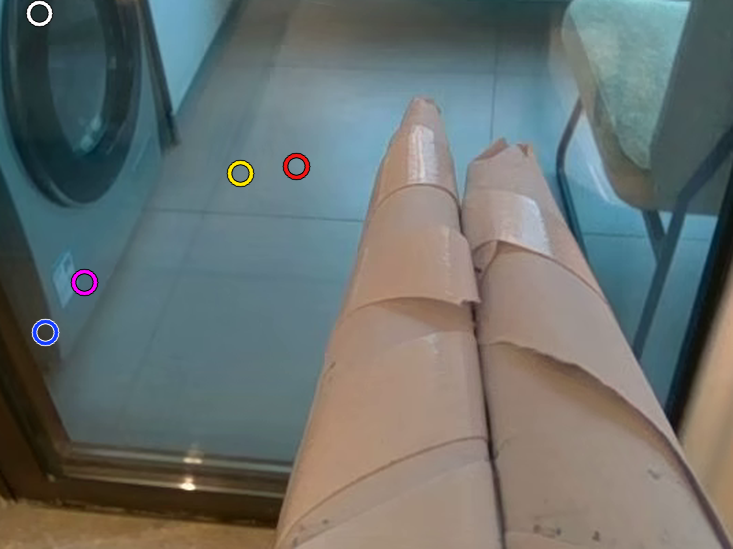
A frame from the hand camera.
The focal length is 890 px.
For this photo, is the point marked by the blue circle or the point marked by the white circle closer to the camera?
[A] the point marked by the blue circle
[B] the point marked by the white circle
[B]
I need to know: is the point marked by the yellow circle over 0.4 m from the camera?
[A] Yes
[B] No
[A]
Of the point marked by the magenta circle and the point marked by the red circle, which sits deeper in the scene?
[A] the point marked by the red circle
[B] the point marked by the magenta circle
[B]
